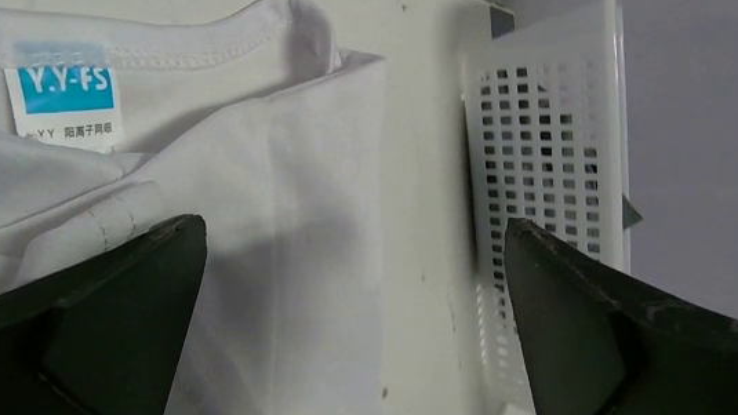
Query: Taking x to grow rightward, would the offset dx = x_centre - x_object for the white cloth at (253, 117) be positive or negative?
Result: positive
Query: If a spotlight crossed the photo starting at the right edge, would it light the white cloth at (253, 117) after or before lighting the centre?
Result: after
